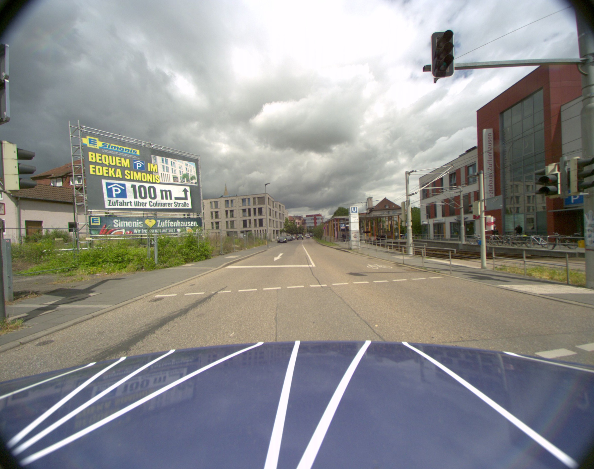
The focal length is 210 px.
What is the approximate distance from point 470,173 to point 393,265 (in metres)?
28.1

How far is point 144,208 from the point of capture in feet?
42.0

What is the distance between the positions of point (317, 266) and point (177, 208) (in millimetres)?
10285

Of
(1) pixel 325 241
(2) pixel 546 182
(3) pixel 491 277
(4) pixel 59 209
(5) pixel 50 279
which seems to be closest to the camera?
(2) pixel 546 182

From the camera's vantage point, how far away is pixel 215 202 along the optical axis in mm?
67791

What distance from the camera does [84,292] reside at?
21.4 ft

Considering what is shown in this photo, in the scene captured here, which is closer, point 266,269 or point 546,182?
point 546,182

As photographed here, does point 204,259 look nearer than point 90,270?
No

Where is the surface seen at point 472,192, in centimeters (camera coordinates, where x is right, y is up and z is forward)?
(2404, 605, 2876)

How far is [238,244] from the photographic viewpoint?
24.0 m

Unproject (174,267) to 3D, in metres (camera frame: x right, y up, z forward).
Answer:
(-6.26, -1.53, 10.57)

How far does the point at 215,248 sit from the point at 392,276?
43.6 ft

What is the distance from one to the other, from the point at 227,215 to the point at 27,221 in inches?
1988

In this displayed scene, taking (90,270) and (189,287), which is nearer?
(189,287)

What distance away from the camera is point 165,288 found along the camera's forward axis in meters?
6.83

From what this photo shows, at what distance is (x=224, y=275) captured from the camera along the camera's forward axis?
9137 mm

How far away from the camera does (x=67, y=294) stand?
20.7 feet

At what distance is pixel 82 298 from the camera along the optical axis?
19.3ft

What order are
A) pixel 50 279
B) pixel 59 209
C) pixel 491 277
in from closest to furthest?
pixel 491 277 < pixel 50 279 < pixel 59 209

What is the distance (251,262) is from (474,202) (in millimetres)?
31582

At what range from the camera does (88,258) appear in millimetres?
9882

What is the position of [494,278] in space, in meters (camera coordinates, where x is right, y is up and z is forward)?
(7.28, -1.54, 7.72)

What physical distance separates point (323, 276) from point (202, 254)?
8.02 metres
